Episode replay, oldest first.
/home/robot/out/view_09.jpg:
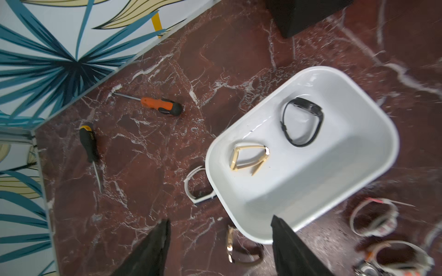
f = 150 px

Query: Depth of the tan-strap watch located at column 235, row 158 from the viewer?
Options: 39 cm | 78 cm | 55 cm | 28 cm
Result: 28 cm
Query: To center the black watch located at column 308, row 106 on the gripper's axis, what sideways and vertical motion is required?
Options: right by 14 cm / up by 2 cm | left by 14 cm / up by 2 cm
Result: right by 14 cm / up by 2 cm
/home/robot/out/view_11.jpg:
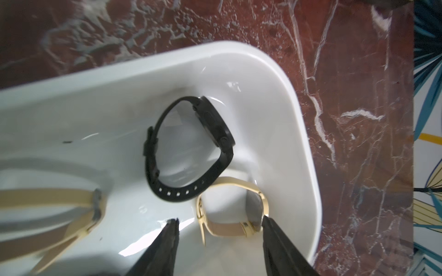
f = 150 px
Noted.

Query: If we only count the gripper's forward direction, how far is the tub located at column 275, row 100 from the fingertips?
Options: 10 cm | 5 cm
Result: 5 cm
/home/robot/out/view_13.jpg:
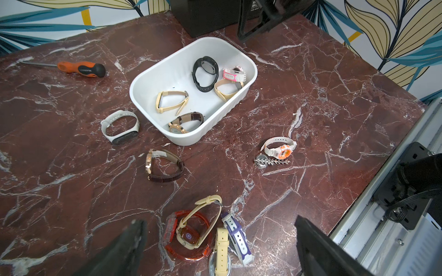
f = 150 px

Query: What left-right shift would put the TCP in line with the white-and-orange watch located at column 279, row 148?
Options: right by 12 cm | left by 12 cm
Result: right by 12 cm
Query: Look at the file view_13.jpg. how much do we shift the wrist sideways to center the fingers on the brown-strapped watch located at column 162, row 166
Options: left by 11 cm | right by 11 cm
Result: left by 11 cm
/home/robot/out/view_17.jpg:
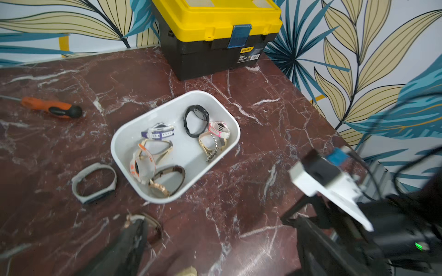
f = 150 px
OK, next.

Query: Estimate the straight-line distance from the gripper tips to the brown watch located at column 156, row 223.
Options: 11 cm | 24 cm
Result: 24 cm
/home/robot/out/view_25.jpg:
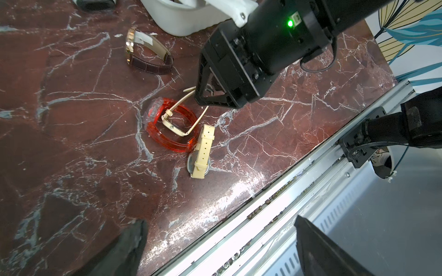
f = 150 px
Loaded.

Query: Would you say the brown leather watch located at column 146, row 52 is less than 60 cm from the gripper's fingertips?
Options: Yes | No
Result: Yes
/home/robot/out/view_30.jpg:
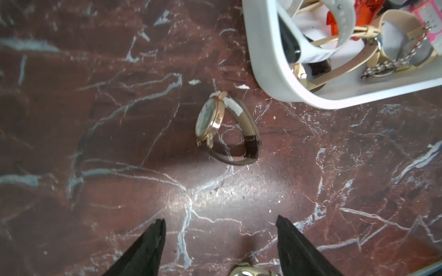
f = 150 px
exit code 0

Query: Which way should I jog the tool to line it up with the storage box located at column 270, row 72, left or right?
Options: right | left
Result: right
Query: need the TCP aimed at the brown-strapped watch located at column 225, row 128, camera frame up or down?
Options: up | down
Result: up
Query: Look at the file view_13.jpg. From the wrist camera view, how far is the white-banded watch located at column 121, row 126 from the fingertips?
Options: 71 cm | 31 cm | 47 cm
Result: 31 cm
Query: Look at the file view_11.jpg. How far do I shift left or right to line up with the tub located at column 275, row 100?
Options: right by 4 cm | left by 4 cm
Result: right by 4 cm
